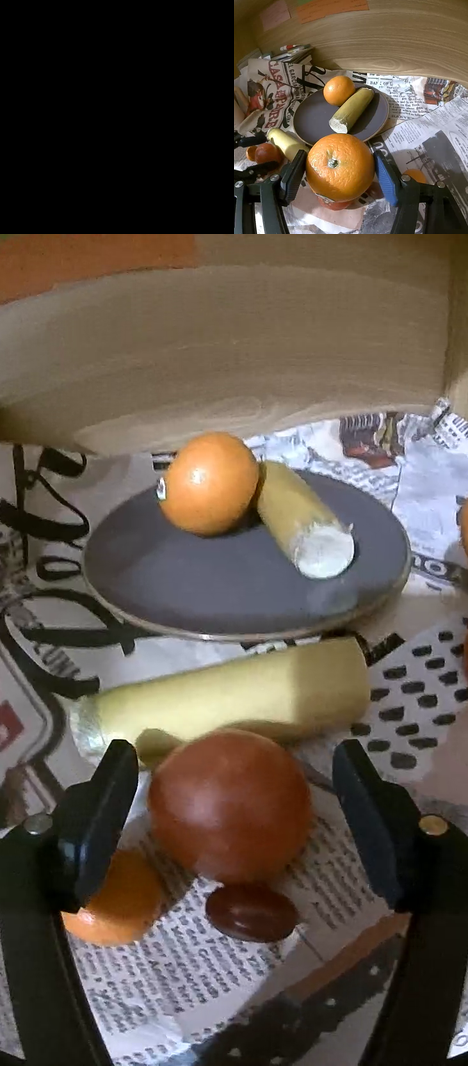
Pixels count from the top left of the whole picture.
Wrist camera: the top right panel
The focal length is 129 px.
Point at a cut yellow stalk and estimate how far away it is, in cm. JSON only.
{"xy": [353, 110], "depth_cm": 21.7}
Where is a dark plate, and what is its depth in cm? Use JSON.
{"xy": [313, 118], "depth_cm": 26.7}
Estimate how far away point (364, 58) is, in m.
0.314
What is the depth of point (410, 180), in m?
0.069
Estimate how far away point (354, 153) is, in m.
0.096
